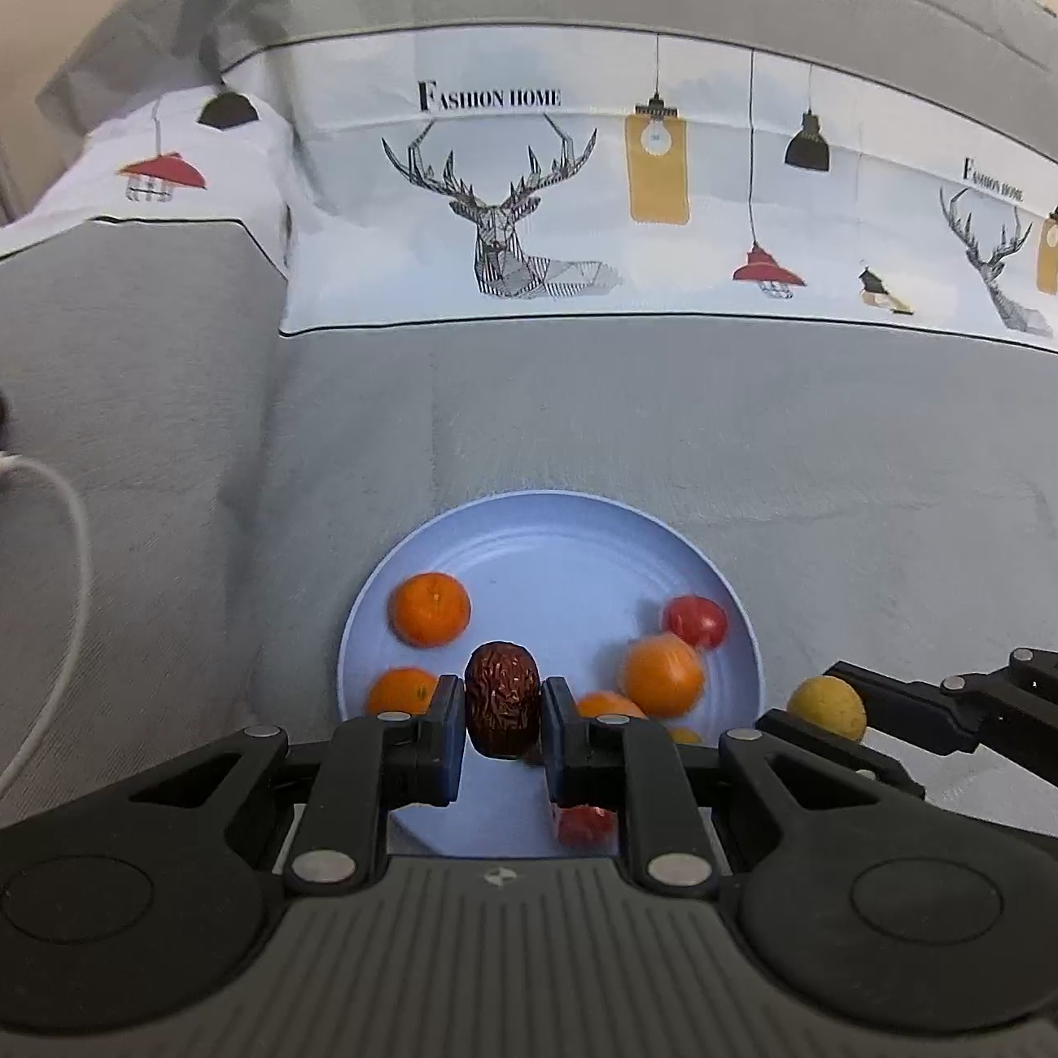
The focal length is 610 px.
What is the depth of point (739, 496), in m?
0.354
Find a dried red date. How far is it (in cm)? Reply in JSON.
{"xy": [500, 708], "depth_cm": 13.9}
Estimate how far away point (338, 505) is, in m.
0.339
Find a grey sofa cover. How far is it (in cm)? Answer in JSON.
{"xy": [686, 424], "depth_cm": 38.7}
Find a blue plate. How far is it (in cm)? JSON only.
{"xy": [734, 607], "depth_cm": 28.2}
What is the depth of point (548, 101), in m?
0.428
